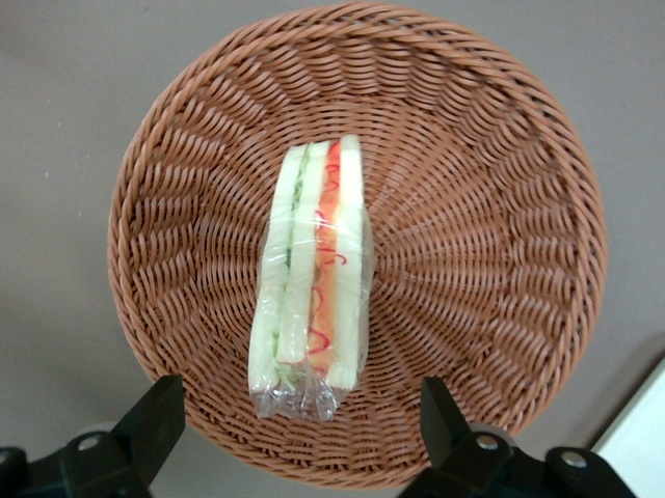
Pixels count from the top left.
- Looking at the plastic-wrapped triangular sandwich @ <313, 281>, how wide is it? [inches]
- 2.3 in
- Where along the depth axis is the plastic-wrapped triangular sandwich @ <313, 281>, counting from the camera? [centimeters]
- 19.2 cm
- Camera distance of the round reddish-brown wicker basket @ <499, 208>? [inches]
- 10.5 in
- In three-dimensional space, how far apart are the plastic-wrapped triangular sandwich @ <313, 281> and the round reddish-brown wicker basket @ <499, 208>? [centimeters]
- 14.8 cm
